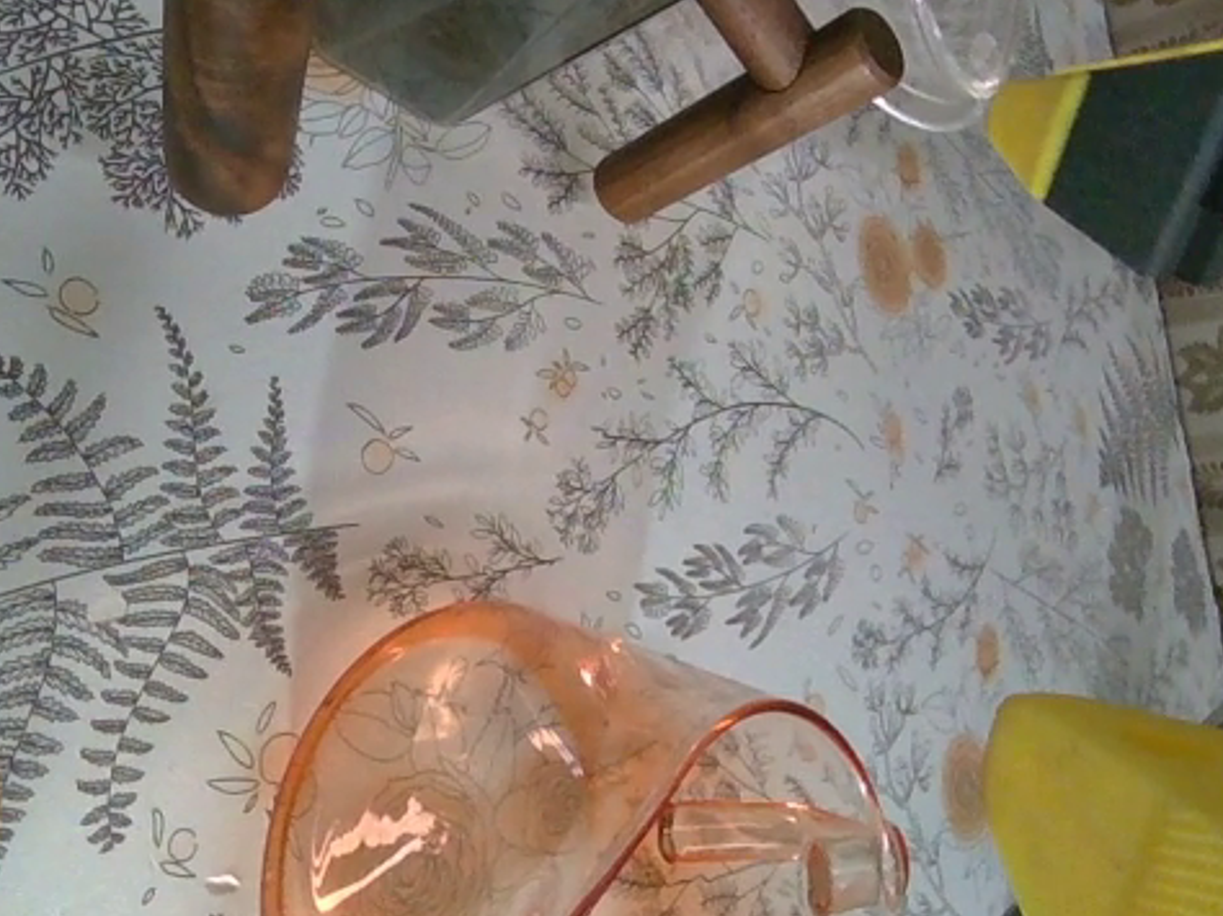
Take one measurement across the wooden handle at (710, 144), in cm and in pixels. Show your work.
Physical size ≈ 8.0 cm
Endpoints: (604, 208), (894, 35)
Apparent size = √((894 - 604)² + (208 - 35)²) = 338 px
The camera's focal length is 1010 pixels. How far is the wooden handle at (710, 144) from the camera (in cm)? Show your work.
Depth = focal length · physical size / apparent size = 1010 · 8.0 / 338 = 23.9 cm
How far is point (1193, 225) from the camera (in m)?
0.255
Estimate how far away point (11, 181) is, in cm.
18.5
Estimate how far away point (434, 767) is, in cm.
22.5
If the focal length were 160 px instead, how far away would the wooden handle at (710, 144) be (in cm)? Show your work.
Depth = focal length · physical size / apparent size = 160 · 8.0 / 338 = 3.8 cm
